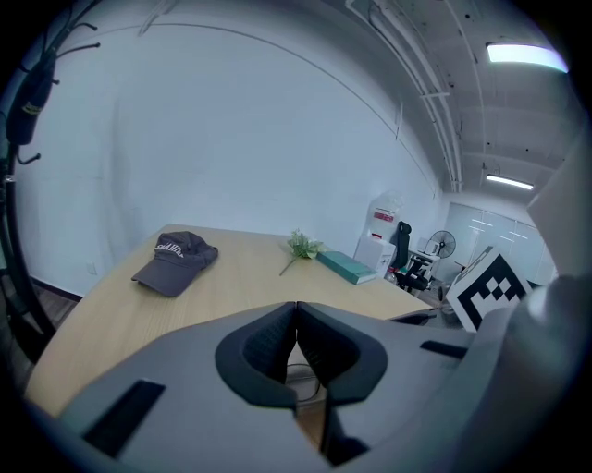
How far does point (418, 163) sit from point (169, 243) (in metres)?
3.363

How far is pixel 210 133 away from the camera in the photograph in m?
0.652

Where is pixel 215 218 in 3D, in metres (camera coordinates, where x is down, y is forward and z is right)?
(-0.095, 0.813, -0.518)

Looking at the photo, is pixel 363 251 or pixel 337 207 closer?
pixel 337 207

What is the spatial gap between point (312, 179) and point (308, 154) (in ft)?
0.638

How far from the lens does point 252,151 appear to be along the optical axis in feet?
2.638

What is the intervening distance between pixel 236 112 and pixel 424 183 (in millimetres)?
3513

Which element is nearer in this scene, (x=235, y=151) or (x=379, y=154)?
(x=235, y=151)

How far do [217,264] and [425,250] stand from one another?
149.82 inches

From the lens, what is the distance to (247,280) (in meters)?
0.397

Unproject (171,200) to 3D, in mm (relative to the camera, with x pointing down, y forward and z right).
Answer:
(-194, 658, -743)

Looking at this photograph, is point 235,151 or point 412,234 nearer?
point 235,151

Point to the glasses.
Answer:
(301, 375)

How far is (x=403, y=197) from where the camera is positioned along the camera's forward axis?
1.910 meters

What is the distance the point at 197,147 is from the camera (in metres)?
0.644

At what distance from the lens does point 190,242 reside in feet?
1.279

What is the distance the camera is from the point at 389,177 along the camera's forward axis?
158.4cm

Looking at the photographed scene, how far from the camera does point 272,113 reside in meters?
0.773
